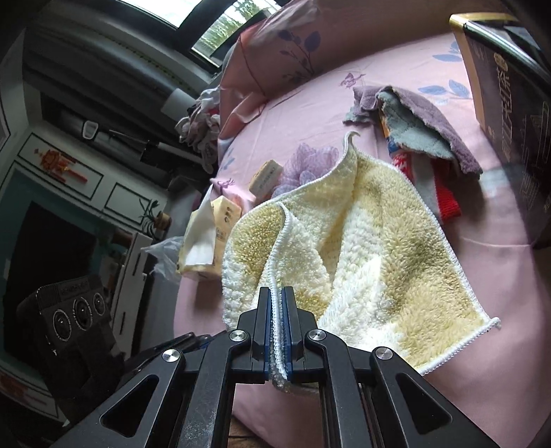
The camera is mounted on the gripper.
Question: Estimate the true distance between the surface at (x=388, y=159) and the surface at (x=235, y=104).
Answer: As the crow flies, the surface at (x=388, y=159) to the surface at (x=235, y=104) is 48.9 cm.

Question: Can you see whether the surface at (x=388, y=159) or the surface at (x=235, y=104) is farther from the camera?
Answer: As for the surface at (x=388, y=159) and the surface at (x=235, y=104), the farther away is the surface at (x=235, y=104).

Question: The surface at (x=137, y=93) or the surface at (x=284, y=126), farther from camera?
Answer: Seen from the camera, of the surface at (x=137, y=93) and the surface at (x=284, y=126) the further one is the surface at (x=137, y=93).

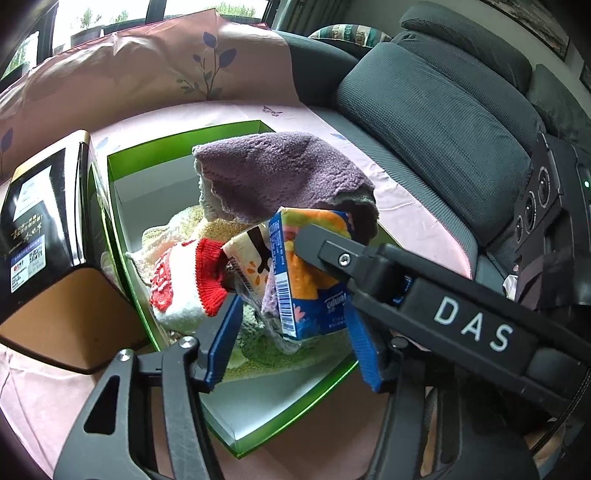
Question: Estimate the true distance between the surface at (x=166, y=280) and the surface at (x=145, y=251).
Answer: As the crow flies, the surface at (x=166, y=280) to the surface at (x=145, y=251) is 4.4 cm.

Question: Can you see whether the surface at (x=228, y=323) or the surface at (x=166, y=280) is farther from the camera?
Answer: As for the surface at (x=228, y=323) and the surface at (x=166, y=280), the farther away is the surface at (x=166, y=280).

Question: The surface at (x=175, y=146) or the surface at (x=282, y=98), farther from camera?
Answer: Seen from the camera, of the surface at (x=175, y=146) and the surface at (x=282, y=98) the further one is the surface at (x=282, y=98).

